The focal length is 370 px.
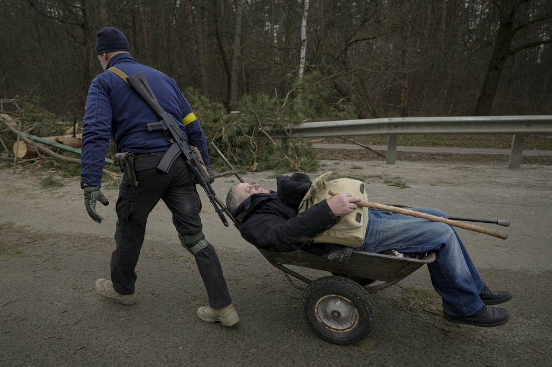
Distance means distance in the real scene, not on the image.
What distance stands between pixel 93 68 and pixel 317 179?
13.2m

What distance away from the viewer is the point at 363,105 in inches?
548

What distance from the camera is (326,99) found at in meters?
11.9

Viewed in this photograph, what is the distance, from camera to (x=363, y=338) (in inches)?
93.7

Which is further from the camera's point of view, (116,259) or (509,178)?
(509,178)

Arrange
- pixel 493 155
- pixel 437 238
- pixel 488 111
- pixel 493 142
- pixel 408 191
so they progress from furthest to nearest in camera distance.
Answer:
pixel 488 111 > pixel 493 142 > pixel 493 155 > pixel 408 191 > pixel 437 238

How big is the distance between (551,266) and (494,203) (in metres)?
1.63

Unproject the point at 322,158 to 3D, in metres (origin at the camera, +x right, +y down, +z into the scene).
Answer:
(1.05, -0.58, 8.30)

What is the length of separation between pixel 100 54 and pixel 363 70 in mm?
11913

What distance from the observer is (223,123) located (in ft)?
24.0

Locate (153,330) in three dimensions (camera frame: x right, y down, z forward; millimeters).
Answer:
(-872, 1046, 2594)

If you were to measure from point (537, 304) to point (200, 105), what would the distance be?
21.6ft

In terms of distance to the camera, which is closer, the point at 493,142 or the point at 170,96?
the point at 170,96

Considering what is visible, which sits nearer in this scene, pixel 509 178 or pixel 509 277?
pixel 509 277

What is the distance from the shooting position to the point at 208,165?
3.16 m

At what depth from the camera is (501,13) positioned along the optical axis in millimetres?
12562

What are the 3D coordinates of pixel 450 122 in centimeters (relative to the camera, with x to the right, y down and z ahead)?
(326, -114, 683)

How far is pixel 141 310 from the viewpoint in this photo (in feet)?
9.33

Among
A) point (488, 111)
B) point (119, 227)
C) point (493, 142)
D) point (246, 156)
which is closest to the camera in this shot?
point (119, 227)

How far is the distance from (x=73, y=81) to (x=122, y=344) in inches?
753

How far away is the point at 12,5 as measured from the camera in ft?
56.7

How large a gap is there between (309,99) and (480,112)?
9.06 m

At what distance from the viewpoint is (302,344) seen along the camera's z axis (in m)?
2.43
